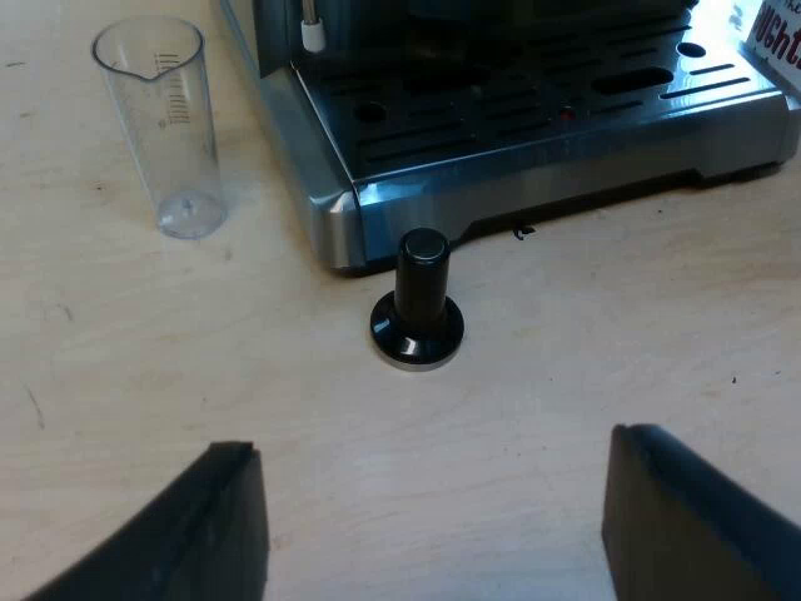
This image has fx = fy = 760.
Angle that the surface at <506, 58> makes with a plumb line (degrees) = 89°
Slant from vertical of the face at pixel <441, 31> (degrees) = 14°
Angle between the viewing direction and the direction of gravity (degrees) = 40°
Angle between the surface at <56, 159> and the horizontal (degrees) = 0°
